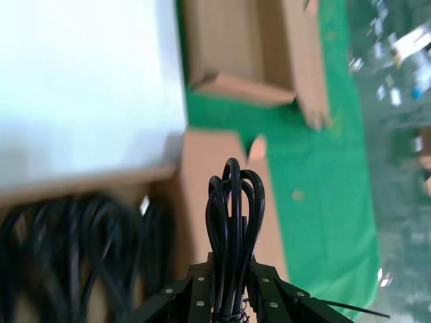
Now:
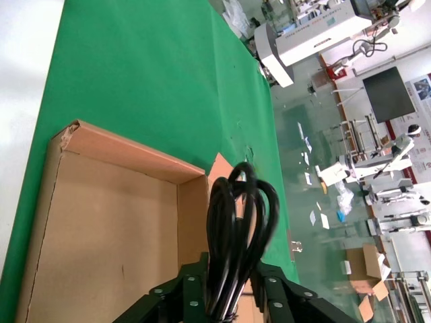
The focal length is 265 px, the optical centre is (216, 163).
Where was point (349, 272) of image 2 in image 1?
[419, 149]
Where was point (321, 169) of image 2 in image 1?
[397, 39]
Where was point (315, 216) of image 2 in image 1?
[383, 92]
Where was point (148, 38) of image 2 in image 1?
out of view
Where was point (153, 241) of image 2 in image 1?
[242, 17]
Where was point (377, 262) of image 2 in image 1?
out of view
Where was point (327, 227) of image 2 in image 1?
[398, 104]
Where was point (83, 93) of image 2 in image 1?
out of view
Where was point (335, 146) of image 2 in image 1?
[419, 10]
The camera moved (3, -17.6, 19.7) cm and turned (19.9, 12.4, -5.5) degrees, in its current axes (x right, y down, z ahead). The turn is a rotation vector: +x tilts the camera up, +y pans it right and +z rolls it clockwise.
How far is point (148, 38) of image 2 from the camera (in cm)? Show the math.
Match in image 1: out of view, so can't triangulate
Estimated depth ≈ 41.2 cm
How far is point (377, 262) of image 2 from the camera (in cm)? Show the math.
Match in image 1: out of view, so can't triangulate
Estimated depth ≈ 334.6 cm
